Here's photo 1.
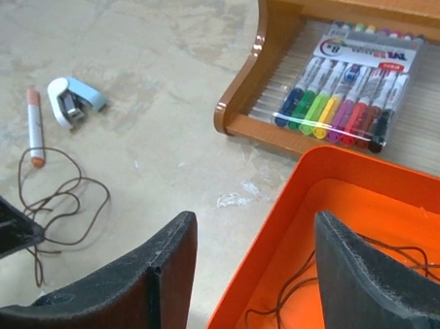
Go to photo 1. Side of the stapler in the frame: left.
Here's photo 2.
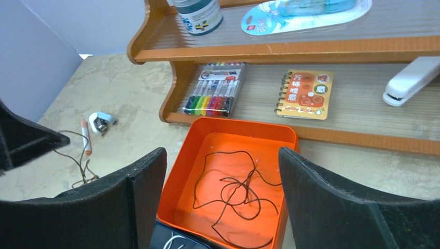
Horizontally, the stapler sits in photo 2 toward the right.
